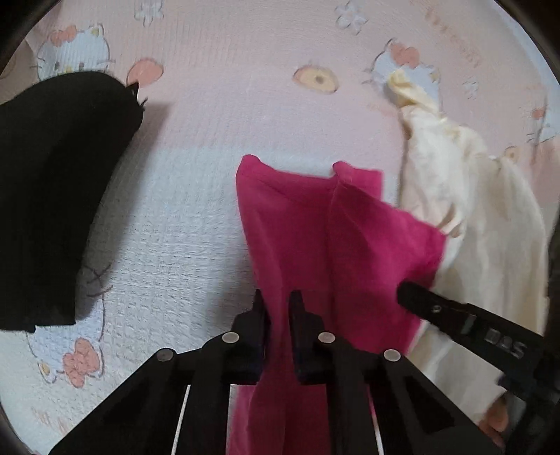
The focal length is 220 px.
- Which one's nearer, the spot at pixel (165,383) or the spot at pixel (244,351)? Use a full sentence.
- Of the spot at pixel (244,351) and the spot at pixel (165,383), the one nearer the lens is the spot at pixel (165,383).
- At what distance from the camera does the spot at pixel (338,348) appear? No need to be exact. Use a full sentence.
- From the viewpoint of this photo, the spot at pixel (338,348) is 7cm away.
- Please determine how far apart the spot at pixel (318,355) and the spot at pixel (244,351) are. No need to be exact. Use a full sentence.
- The real-world distance between the spot at pixel (318,355) and the spot at pixel (244,351) is approximately 3cm.
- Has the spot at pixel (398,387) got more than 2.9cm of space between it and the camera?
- yes
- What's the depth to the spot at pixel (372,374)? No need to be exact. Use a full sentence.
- In camera coordinates, the spot at pixel (372,374) has a depth of 6cm.
